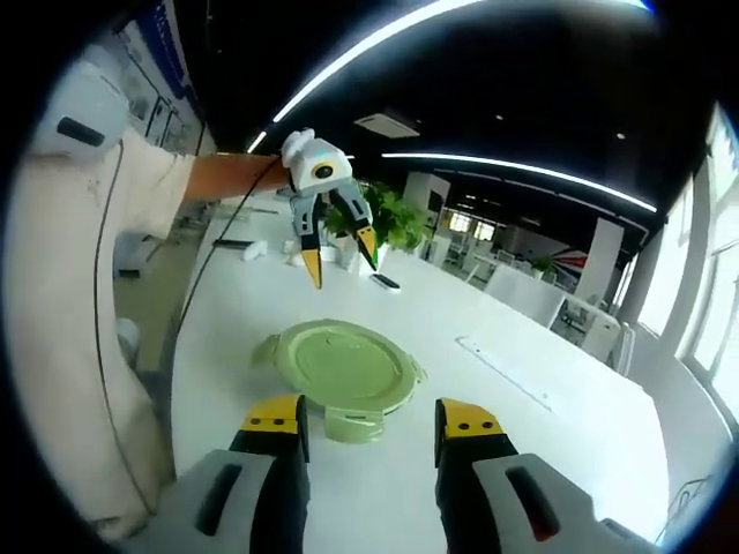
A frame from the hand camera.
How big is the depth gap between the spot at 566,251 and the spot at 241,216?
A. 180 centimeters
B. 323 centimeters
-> B
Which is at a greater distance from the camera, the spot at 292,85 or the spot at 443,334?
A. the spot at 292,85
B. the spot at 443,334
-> A
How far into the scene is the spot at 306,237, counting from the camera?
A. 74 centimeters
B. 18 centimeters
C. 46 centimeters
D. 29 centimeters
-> D
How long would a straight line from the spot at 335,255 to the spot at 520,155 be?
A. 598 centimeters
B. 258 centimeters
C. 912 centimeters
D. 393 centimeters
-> D
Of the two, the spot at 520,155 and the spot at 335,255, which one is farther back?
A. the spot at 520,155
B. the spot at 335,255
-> A
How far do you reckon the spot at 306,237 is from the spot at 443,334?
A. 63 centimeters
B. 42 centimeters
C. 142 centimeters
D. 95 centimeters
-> B
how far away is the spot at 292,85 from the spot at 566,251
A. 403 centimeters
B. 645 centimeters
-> B
